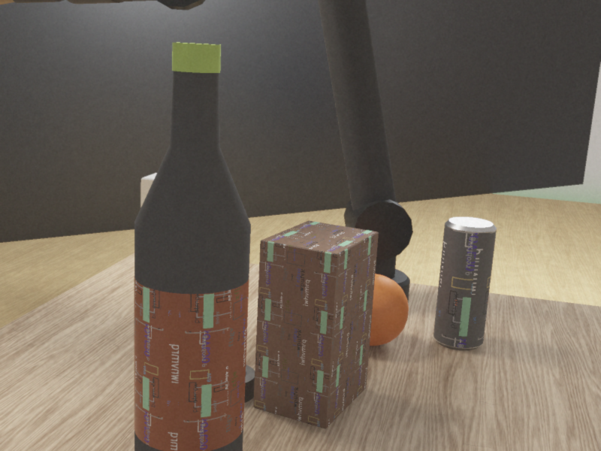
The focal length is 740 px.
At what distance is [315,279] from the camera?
58.6 cm

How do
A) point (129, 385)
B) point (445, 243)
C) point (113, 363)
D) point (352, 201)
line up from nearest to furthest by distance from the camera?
point (129, 385), point (113, 363), point (445, 243), point (352, 201)

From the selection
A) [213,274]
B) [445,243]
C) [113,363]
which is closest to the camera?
[213,274]

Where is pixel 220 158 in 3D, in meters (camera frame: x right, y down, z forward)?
(-0.051, -0.043, 0.474)

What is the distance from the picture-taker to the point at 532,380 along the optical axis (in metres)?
0.721

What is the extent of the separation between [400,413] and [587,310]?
0.400 meters

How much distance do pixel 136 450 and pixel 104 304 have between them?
1.230 feet

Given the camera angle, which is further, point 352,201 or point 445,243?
point 352,201

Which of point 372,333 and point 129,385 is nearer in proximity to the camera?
point 129,385

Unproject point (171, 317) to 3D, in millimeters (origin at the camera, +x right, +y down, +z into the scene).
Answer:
(-81, 58, 466)

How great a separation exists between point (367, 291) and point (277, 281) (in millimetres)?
90

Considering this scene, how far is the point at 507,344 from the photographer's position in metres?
0.808

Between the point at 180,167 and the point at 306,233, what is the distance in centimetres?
19.2

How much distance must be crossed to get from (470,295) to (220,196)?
38.6 cm

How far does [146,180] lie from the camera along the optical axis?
92.73 inches

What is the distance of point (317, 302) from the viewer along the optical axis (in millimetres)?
589

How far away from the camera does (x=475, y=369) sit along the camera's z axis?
74.0 cm

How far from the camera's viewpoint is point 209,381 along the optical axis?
0.480 meters

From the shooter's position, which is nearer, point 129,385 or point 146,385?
point 146,385

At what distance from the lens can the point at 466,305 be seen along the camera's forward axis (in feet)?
2.521

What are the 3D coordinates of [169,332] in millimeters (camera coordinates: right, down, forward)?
(-83, 67, 469)

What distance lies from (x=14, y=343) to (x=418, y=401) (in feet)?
1.312

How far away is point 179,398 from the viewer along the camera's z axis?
1.570 ft
